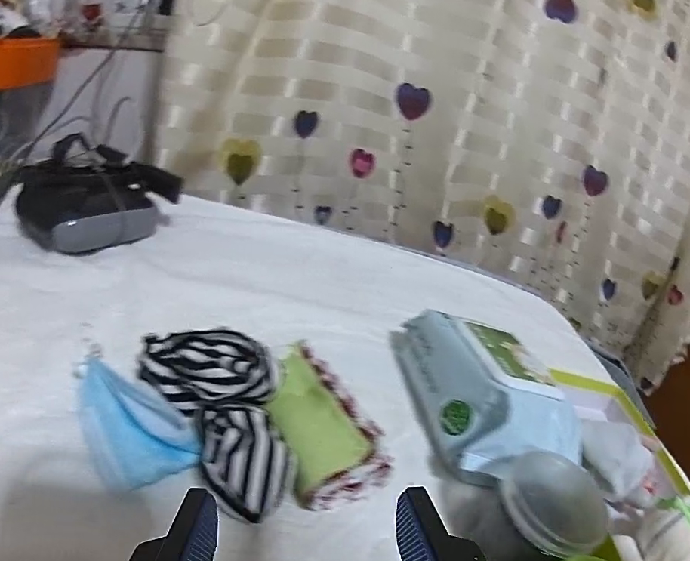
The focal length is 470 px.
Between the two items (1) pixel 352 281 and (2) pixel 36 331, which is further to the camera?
(1) pixel 352 281

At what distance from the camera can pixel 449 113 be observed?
71.9 cm

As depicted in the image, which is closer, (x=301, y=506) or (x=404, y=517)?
(x=404, y=517)

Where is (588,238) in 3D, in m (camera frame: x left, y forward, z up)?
(-0.531, 0.925, 0.115)

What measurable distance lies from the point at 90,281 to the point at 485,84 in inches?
24.89

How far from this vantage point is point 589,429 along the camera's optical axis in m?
0.309

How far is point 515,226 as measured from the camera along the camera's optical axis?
2.786 feet

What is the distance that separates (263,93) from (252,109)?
29 millimetres

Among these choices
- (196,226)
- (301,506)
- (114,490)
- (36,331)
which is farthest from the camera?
(196,226)

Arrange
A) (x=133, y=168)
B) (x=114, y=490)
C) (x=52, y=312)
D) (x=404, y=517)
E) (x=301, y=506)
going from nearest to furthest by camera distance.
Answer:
(x=404, y=517) → (x=114, y=490) → (x=301, y=506) → (x=52, y=312) → (x=133, y=168)

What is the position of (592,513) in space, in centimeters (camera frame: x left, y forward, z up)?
(-14.0, 20.6, -11.8)

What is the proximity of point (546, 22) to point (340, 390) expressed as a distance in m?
0.764

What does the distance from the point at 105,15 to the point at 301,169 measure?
0.470 metres

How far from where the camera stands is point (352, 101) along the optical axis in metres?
0.706

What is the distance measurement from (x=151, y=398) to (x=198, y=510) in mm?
141

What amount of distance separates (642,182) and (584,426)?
2.519 feet

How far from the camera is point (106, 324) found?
309 millimetres

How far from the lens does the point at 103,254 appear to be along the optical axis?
0.398 meters

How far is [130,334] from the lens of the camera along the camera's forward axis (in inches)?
12.11

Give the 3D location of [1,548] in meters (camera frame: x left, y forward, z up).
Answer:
(0.155, 0.140, -0.112)

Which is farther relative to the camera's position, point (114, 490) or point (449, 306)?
point (449, 306)

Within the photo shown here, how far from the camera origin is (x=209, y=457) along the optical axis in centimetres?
21.3

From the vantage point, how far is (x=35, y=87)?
605 millimetres
